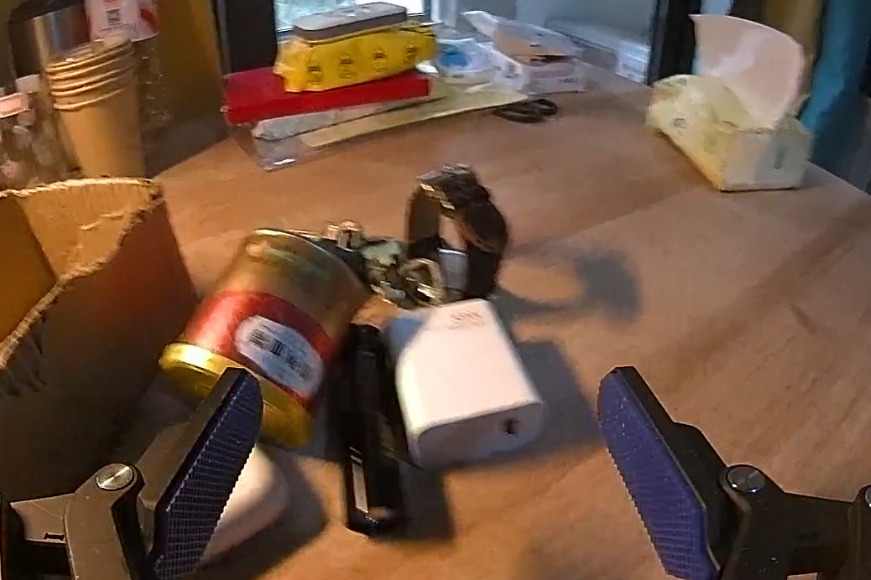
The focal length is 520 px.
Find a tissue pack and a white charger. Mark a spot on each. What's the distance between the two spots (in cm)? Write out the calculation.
Tissue pack: at (729, 136), depth ≈ 31.0 cm
White charger: at (466, 383), depth ≈ 17.1 cm
Offset in the image plane ≈ 22.8 cm
Depth offset = 31.0 - 17.1 = 13.9 cm
Straight-line distance = sqrt(offset in the image plane^2 + depth offset^2) = sqrt(22.8^2 + 13.9^2) = 26.7 cm
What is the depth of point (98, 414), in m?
0.15
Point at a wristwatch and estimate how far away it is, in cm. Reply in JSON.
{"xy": [461, 220], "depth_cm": 20.6}
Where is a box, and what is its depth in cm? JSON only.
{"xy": [16, 287], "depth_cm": 21.3}
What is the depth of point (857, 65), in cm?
65.0
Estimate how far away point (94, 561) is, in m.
0.05
